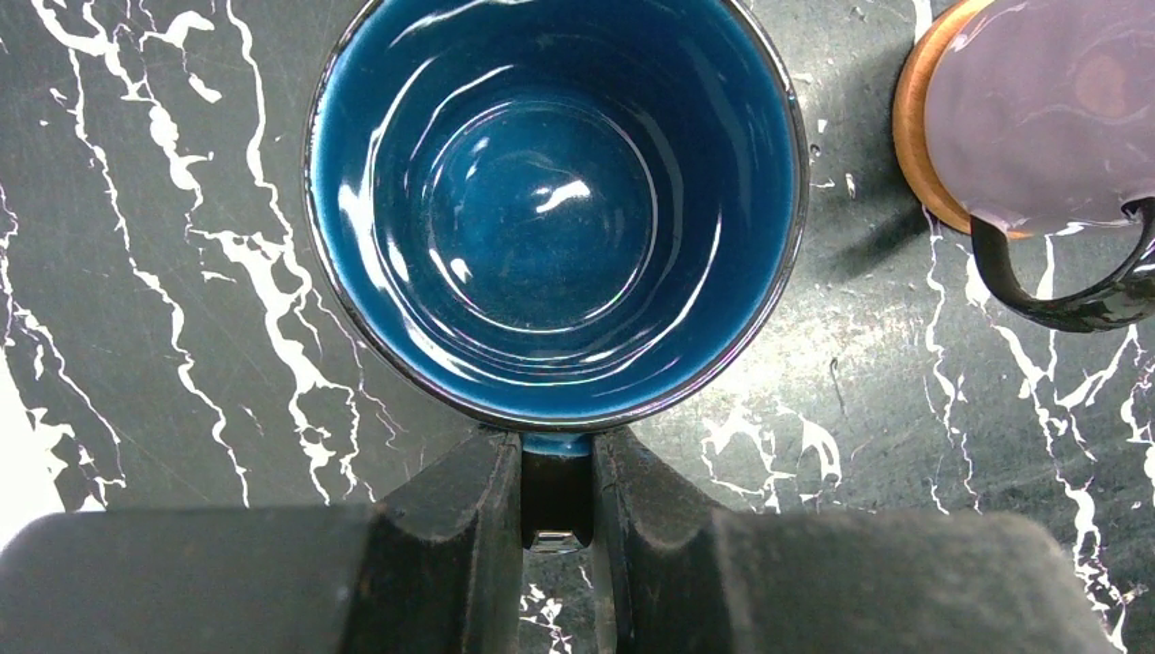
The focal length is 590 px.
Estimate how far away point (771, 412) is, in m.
0.225
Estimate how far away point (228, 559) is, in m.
0.032
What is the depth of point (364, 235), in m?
0.117
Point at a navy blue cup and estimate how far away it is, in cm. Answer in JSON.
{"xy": [555, 153], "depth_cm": 14.6}
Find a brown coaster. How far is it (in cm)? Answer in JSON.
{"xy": [915, 166], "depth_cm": 20.9}
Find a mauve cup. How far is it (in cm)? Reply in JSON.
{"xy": [1041, 96], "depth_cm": 15.4}
